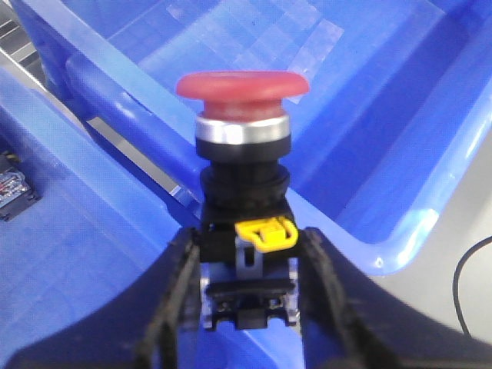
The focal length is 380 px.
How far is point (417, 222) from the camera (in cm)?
19.7
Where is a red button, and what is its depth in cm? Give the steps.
Position in the image: (241, 95)
Edge pixels: (181, 96), (294, 96)
Size in pixels = 294 − 181 = 113 px
Physical size ≈ 3.3 cm
Distance from the camera = focal length × physical size ÷ size in pixels = 380 × 3.3 ÷ 113 = 11.1 cm
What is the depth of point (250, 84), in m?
0.10
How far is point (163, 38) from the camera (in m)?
0.41
